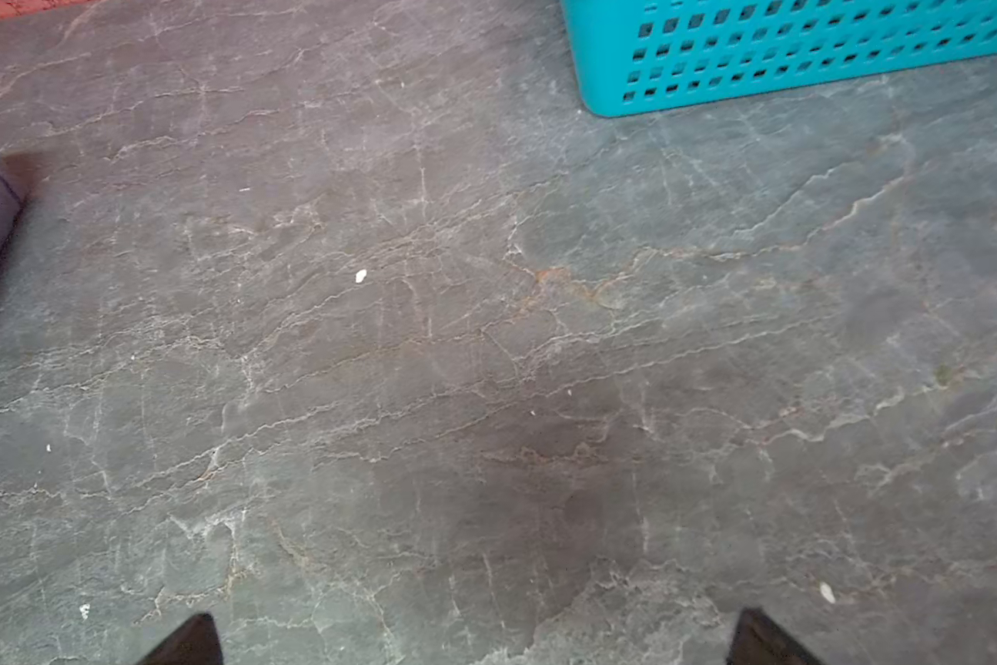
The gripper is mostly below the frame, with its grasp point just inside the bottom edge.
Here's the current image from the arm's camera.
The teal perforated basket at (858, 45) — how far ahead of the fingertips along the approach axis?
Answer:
Looks like 22.0 cm.
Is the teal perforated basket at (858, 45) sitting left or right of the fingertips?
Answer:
Looks like right.
